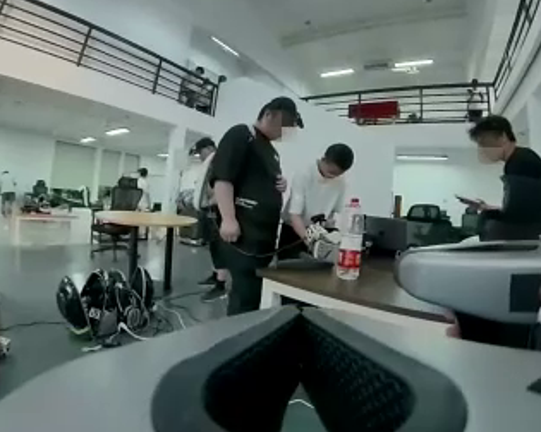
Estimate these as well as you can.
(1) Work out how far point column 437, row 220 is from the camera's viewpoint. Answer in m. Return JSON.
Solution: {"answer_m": 2.24}
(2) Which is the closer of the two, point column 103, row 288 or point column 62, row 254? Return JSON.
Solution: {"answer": "point column 103, row 288"}
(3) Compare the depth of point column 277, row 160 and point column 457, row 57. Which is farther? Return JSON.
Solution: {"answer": "point column 457, row 57"}
